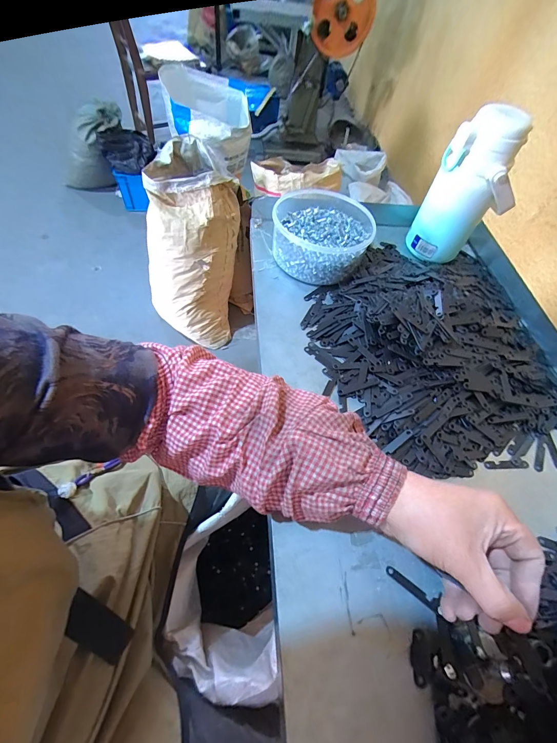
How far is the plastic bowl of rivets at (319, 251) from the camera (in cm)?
49.8
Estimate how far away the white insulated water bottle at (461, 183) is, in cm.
47.5
